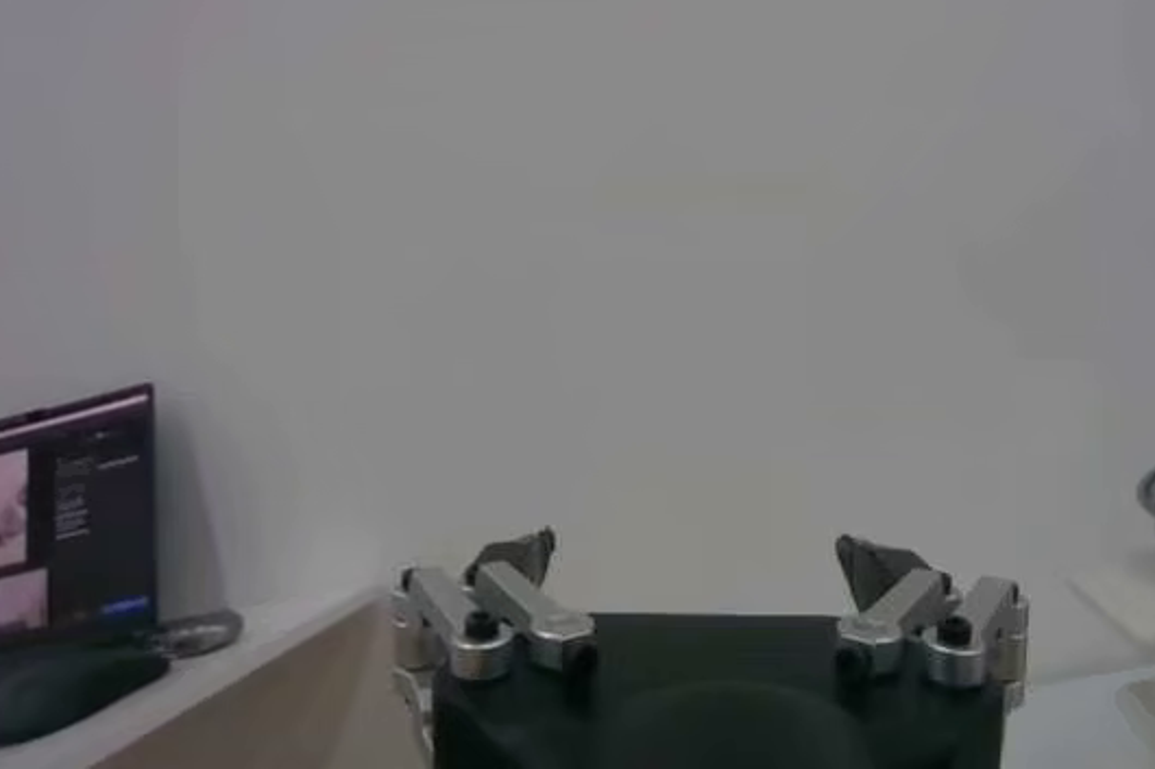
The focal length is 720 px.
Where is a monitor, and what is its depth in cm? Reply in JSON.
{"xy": [64, 571], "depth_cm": 72.3}
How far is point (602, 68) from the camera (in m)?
0.665
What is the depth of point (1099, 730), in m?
0.518
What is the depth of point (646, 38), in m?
0.657
